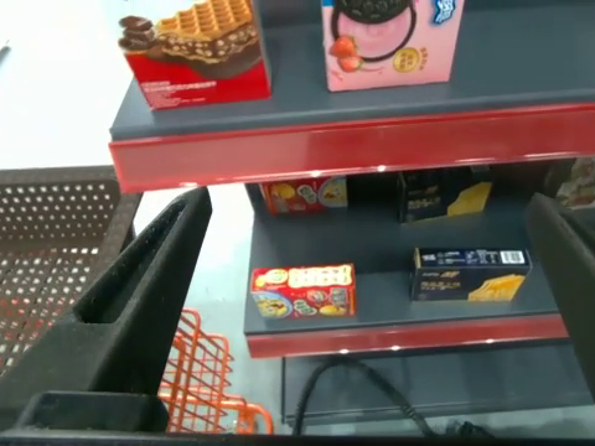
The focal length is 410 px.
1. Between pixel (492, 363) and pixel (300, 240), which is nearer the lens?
pixel (300, 240)
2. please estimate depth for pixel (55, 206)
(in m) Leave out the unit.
0.401
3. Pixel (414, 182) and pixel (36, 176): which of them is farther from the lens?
pixel (414, 182)
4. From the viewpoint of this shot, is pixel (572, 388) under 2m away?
Yes
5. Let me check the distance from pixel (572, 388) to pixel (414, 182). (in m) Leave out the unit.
0.659
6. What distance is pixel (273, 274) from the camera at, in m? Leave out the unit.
0.628
